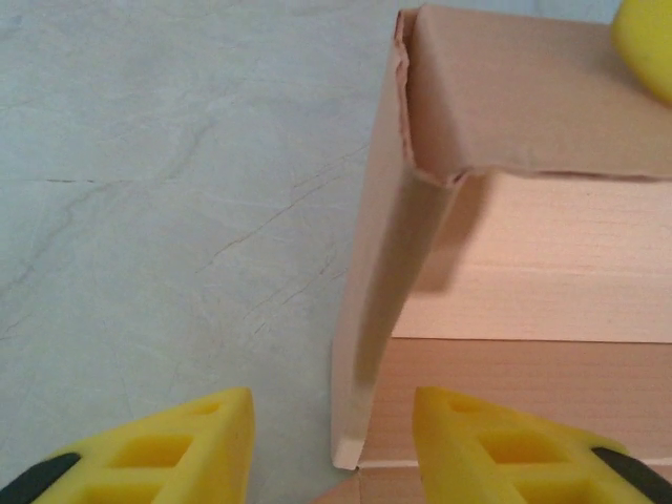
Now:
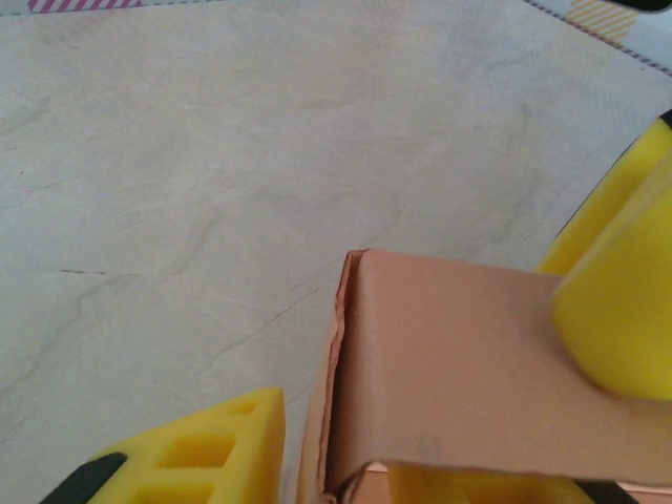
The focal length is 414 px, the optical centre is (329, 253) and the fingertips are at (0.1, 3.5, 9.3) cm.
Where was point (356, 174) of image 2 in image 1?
[355, 76]
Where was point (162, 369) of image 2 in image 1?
[160, 268]
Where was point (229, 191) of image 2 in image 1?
[221, 98]
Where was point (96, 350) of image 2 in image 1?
[90, 252]
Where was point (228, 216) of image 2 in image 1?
[221, 122]
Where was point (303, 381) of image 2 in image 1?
[310, 273]
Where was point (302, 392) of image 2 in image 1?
[311, 283]
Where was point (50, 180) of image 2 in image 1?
[29, 95]
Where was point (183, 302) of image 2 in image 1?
[179, 205]
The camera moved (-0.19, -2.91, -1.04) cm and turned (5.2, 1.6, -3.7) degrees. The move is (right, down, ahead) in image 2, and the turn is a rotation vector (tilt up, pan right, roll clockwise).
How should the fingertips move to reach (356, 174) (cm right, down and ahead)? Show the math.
Same point in image 1: (355, 76)
Lens distortion: small
Corrected for the turn = (355, 76) rotated by (-5.2, -1.6, 3.7) degrees = (353, 121)
Parallax in y = 121 − 174 = -53 px
Pixels from centre = 121 − 253 = -132 px
Depth = (focal length × move down − pixels from centre × move ahead) ÷ parallax = (414 × (-2.91) − (-132) × (-1.04)) ÷ (-53) = (-1204.74 − 137.28) ÷ (-53) = -1342.02 ÷ (-53) = 25.3 cm
Right of the camera = (x − centre x) × depth ÷ focal length = (356 − 329) × 25.3 ÷ 414 = 1.7 cm
Down from the camera = (y − centre y) × depth ÷ focal length = (174 − 253) × 25.3 ÷ 414 = -4.8 cm
From the fingertips = (right, down, depth) − fingertips = (1.7, -4.8, 25.3) − (0.1, 3.5, 9.3) = (1.6, -8.3, 16.0) cm
Between the fingers? no
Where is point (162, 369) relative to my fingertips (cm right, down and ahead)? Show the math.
Same point in image 1: (160, 268)
Lens distortion: small
Corrected for the turn = (160, 268) rotated by (-5.2, -1.6, 3.7) degrees = (143, 295)
Parallax in y = 295 − 369 = -74 px
Pixels from centre = 295 − 253 = 42 px
Depth = (focal length × move down − pixels from centre × move ahead) ÷ parallax = (414 × (-2.91) − 42 × (-1.04)) ÷ (-74) = (-1204.74 − (-43.68)) ÷ (-74) = -1161.06 ÷ (-74) = 15.7 cm
Right of the camera = (x − centre x) × depth ÷ focal length = (162 − 329) × 15.7 ÷ 414 = -6.3 cm
Down from the camera = (y − centre y) × depth ÷ focal length = (369 − 253) × 15.7 ÷ 414 = 4.4 cm
From the fingertips = (right, down, depth) − fingertips = (-6.3, 4.4, 15.7) − (0.1, 3.5, 9.3) = (-6.4, 0.9, 6.4) cm
Between the fingers? no
